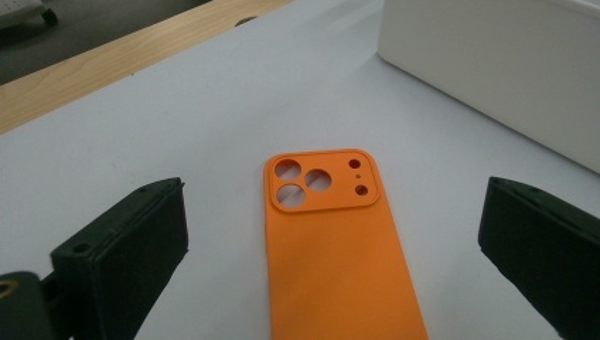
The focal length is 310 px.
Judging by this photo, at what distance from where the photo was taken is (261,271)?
0.174 metres

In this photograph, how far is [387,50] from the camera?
26.9cm

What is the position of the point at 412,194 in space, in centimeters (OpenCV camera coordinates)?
(7.4, 1.6, 20.4)

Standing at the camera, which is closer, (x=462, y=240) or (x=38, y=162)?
(x=462, y=240)

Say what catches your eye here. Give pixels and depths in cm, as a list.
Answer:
- case (336,255): 16.9 cm

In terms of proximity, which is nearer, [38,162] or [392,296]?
[392,296]

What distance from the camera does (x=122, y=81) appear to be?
26.2cm

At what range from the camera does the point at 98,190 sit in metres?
0.201

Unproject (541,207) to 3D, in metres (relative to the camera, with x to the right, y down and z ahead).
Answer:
(0.051, 0.008, 0.065)

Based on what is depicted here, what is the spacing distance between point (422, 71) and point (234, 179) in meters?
0.179

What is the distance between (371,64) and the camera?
0.920 ft

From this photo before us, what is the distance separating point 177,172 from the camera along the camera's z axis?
0.211 m

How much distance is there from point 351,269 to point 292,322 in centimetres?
4.1

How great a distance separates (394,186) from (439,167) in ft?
0.126

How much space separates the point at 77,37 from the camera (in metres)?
1.321

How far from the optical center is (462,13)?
20.7 cm

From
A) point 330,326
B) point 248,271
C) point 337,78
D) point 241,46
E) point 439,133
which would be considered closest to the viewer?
point 330,326

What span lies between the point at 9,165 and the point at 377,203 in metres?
0.251
